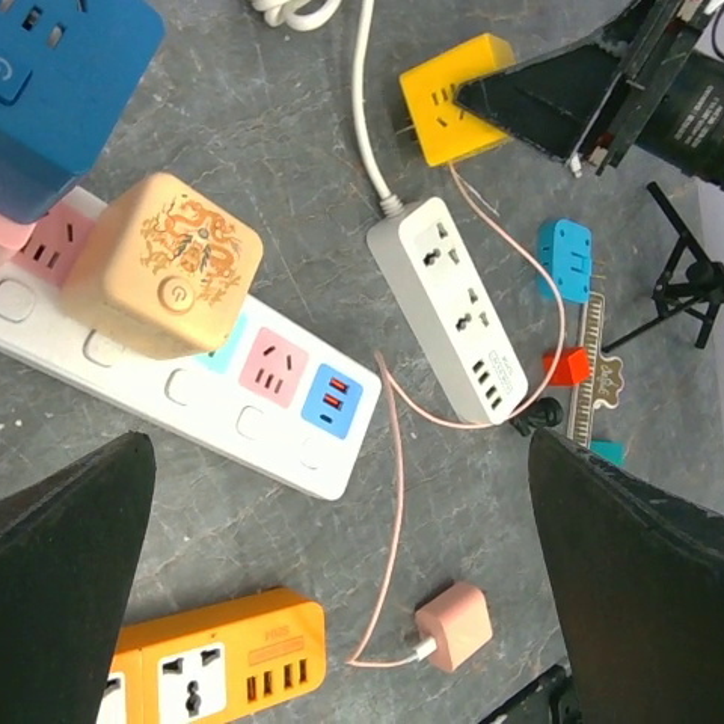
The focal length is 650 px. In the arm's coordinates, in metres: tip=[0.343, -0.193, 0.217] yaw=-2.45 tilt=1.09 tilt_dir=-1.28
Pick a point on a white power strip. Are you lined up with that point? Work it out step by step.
White power strip: at (414, 240)
Spot straight below the gripper: (88, 428)
Gap right in the image ≈ 0.184 m
Gap up in the image ≈ 0.114 m
Image right, in the arm's axes = (cos(yaw), sin(yaw)) = (cos(-2.45), sin(-2.45)) = (-0.770, -0.638)
Image up, in the arm's axes = (-sin(yaw), cos(yaw)) = (0.638, -0.770)
Move = gap right × image right + gap up × image up = 0.184 × (-0.770, -0.638) + 0.114 × (0.638, -0.770) = (-0.069, -0.205) m
New position = tip + move = (0.343, -0.193) + (-0.069, -0.205) = (0.274, -0.398) m
Length of the move = √((-0.069)² + (-0.205)²) = 0.216 m
Lined up (within 0.02 m)? 0.216 ≥ 0.02, so no
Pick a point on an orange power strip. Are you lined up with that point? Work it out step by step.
Orange power strip: at (214, 662)
Spot straight below the gripper: (88, 428)
Gap right in the image ≈ 0.056 m
Gap up in the image ≈ -0.115 m
Image right, in the arm's axes = (cos(yaw), sin(yaw)) = (cos(-2.45), sin(-2.45)) = (-0.770, -0.638)
Image up, in the arm's axes = (-sin(yaw), cos(yaw)) = (0.638, -0.770)
Move = gap right × image right + gap up × image up = 0.056 × (-0.770, -0.638) + (-0.115) × (0.638, -0.770) = (-0.116, 0.053) m
New position = tip + move = (0.343, -0.193) + (-0.116, 0.053) = (0.227, -0.140) m
Length of the move = √((-0.116)² + 0.053²) = 0.128 m
Lined up (within 0.02 m)? 0.128 ≥ 0.02, so no
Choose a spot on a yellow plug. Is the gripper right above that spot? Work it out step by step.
Yellow plug: at (454, 134)
Spot straight below the gripper: (88, 428)
Gap right in the image ≈ 0.198 m
Gap up in the image ≈ 0.178 m
Image right, in the arm's axes = (cos(yaw), sin(yaw)) = (cos(-2.45), sin(-2.45)) = (-0.770, -0.638)
Image up, in the arm's axes = (-sin(yaw), cos(yaw)) = (0.638, -0.770)
Move = gap right × image right + gap up × image up = 0.198 × (-0.770, -0.638) + 0.178 × (0.638, -0.770) = (-0.039, -0.263) m
New position = tip + move = (0.343, -0.193) + (-0.039, -0.263) = (0.304, -0.456) m
Length of the move = √((-0.039)² + (-0.263)²) = 0.266 m
Lined up (within 0.02 m)? 0.266 ≥ 0.02, so no
